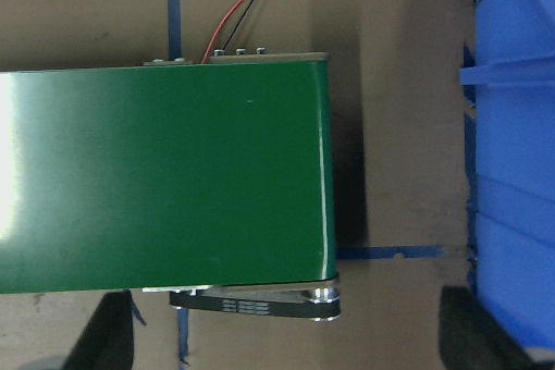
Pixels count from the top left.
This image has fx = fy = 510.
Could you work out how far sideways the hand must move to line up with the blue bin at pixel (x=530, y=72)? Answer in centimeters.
Right 16.4 centimeters.
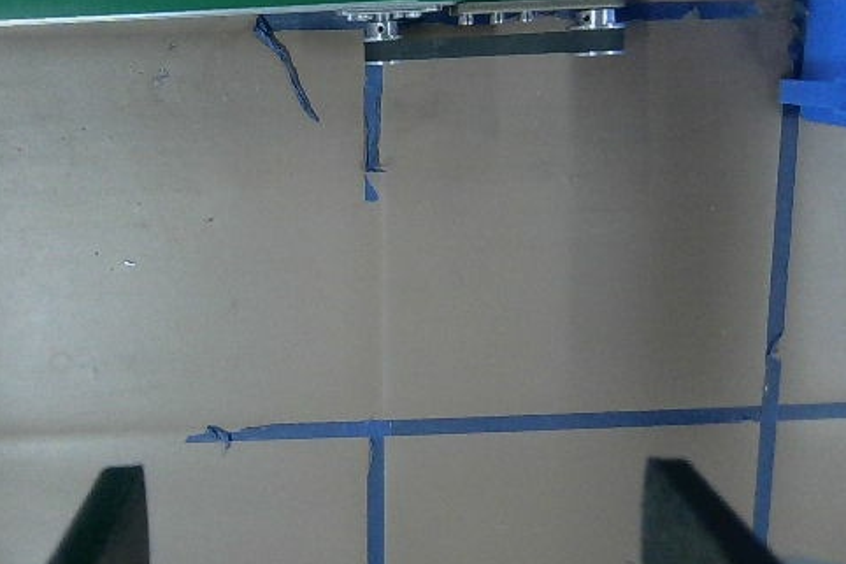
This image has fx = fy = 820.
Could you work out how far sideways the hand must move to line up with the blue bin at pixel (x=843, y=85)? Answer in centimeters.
Right 24.3 centimeters.
